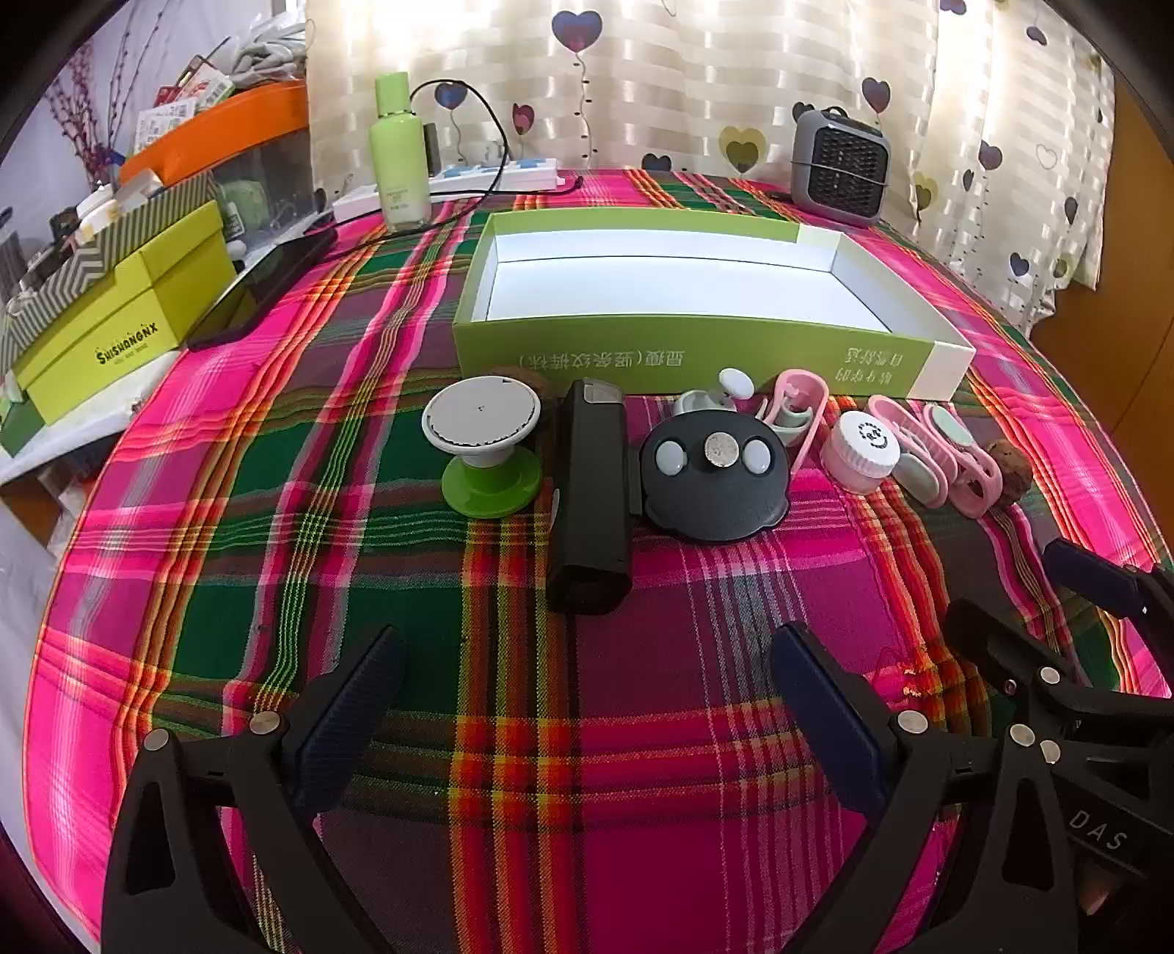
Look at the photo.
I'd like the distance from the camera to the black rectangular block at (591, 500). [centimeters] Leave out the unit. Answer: 11.1
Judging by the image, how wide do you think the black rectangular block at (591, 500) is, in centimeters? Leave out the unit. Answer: 1.8
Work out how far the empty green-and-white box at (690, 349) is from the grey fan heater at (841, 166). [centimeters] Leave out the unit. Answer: 42.0
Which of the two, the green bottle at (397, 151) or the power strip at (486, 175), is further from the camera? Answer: power strip
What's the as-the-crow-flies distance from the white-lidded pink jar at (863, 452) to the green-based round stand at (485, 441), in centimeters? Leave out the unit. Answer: 12.1
